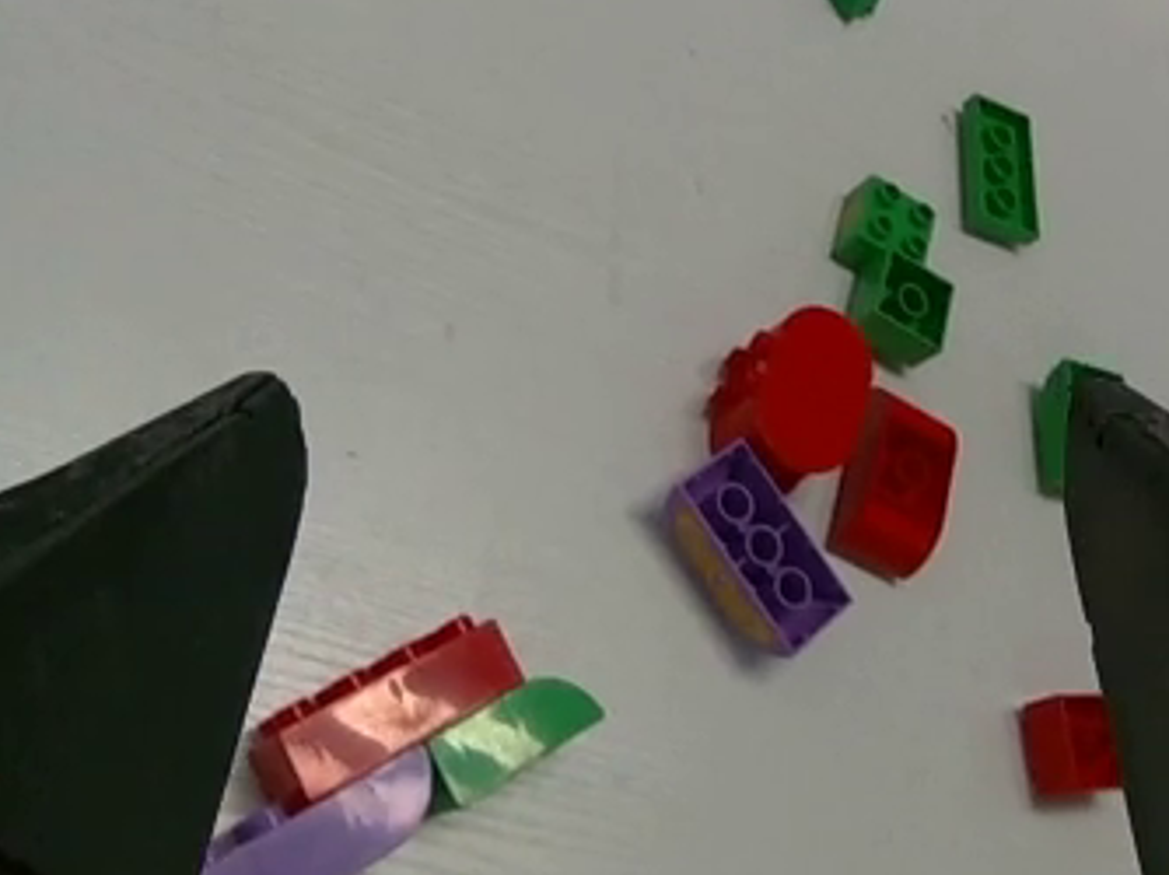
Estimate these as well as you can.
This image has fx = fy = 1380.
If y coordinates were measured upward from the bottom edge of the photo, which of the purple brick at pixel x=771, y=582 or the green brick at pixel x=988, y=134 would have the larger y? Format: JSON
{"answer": "the green brick"}

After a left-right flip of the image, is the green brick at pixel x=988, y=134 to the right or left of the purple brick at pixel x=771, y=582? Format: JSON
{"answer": "left"}

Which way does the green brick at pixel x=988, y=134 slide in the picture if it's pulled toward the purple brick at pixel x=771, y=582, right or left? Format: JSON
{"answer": "left"}

